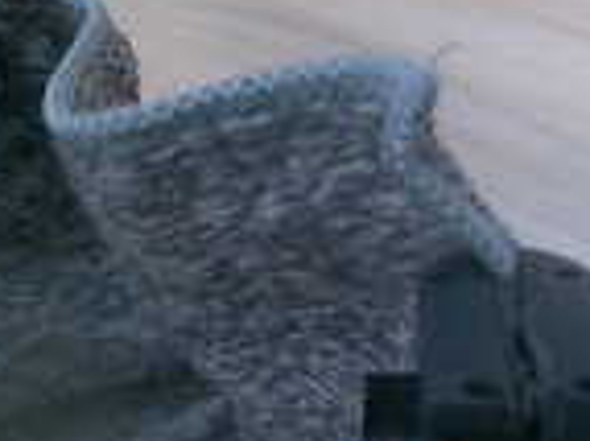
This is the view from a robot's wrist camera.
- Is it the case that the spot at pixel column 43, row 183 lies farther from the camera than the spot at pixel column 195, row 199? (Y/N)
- Y
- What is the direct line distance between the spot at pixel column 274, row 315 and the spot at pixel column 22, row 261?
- 94mm
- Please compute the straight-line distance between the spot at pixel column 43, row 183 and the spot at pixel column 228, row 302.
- 84mm
